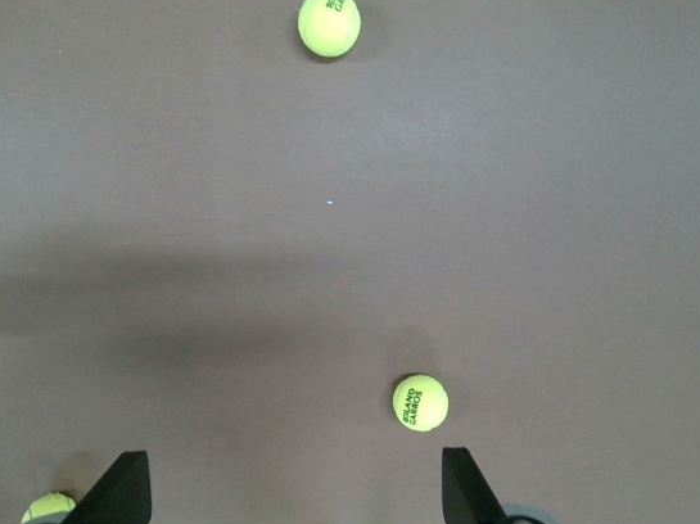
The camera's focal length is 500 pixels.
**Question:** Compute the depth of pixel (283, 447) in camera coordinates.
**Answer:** The camera is 66.9 centimetres from pixel (283, 447).

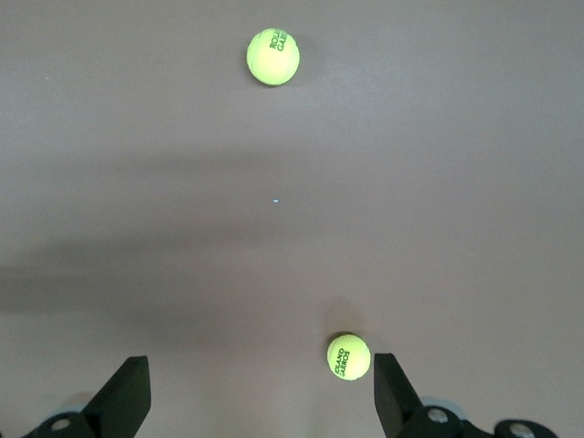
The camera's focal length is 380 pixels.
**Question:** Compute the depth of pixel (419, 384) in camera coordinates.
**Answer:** The camera is 66.7 centimetres from pixel (419, 384).

